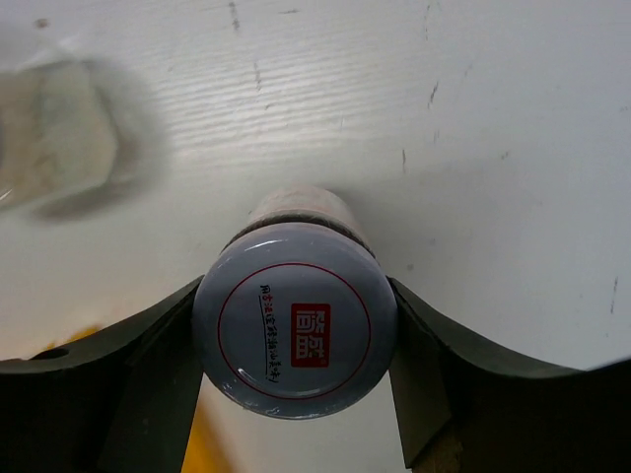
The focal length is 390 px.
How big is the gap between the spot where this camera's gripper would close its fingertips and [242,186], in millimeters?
114

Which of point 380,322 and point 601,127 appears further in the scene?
point 601,127

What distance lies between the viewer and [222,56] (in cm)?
22.5

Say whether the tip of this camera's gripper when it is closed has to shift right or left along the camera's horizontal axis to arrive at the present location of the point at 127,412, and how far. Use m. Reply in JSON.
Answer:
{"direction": "left", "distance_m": 0.032}

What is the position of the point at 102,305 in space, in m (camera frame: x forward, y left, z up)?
(0.260, 0.145, -0.043)

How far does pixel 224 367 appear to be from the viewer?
0.114 meters

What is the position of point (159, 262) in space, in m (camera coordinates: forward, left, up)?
(0.254, 0.103, -0.013)

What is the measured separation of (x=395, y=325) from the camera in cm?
11.4

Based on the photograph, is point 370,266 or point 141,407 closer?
point 141,407

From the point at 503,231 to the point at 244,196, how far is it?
0.559ft

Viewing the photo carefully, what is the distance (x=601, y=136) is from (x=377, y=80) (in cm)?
14.7

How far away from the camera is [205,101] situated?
23.1 cm

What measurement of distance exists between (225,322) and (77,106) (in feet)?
0.639

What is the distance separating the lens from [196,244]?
0.251 metres

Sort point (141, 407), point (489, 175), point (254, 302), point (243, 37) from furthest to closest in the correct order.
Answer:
point (489, 175)
point (243, 37)
point (254, 302)
point (141, 407)

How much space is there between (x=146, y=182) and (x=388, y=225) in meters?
0.156

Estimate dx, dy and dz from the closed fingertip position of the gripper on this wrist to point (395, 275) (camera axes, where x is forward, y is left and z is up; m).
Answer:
(0.109, -0.060, -0.006)

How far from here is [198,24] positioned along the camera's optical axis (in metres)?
0.221

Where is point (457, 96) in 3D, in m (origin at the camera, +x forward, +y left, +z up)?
(0.233, -0.086, 0.089)

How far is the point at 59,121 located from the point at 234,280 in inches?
7.61

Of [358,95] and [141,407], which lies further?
[358,95]

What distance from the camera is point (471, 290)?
262mm

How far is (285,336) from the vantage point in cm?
11.1

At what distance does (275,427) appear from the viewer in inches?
11.17

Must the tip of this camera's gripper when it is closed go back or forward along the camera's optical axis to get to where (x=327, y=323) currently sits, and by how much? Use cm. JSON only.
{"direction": "back", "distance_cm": 3.9}

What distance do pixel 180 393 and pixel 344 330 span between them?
0.161 ft

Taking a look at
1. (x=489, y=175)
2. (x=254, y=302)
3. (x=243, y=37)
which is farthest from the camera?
(x=489, y=175)
